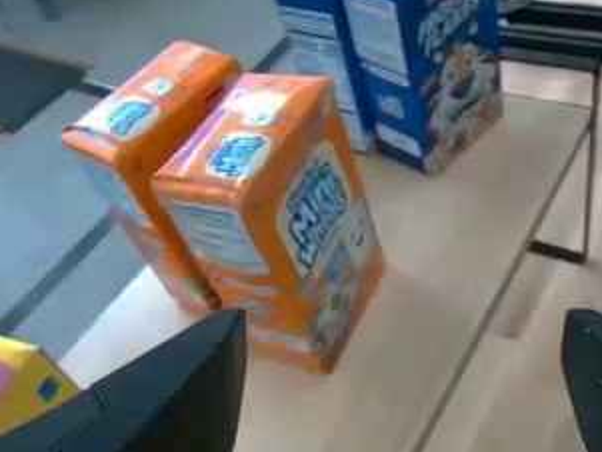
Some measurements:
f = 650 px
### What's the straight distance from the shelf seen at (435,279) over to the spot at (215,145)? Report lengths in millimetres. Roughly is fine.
The 3D distance between the shelf seen at (435,279) and the spot at (215,145) comes to 141 millimeters.

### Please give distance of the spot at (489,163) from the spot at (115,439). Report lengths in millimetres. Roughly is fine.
The segment joining the spot at (489,163) and the spot at (115,439) has a length of 338 millimeters.

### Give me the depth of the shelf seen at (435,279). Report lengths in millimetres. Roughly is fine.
The range from the camera to the shelf seen at (435,279) is 326 millimeters.

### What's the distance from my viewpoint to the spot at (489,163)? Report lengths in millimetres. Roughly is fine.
Looking through the camera, the spot at (489,163) is about 372 millimeters away.

